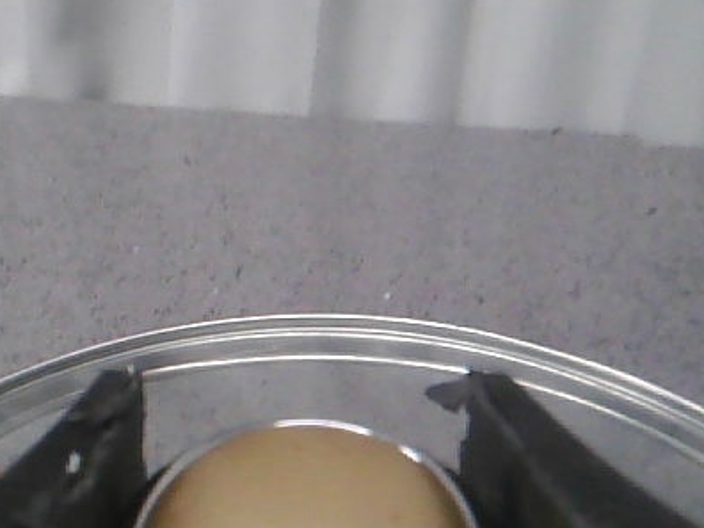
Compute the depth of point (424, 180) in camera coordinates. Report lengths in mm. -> The distance from the camera to point (424, 180) comes out to 486 mm.
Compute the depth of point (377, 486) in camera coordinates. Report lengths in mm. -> The distance from the camera to point (377, 486) comes out to 105 mm.
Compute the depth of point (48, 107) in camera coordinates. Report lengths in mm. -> The distance from the camera to point (48, 107) comes out to 537 mm.
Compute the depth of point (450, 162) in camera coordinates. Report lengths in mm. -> The distance from the camera to point (450, 162) comes out to 509 mm.
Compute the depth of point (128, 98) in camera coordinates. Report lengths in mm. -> The distance from the camera to point (128, 98) comes out to 556 mm.
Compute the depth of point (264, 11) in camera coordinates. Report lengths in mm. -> The distance from the camera to point (264, 11) comes out to 522 mm.
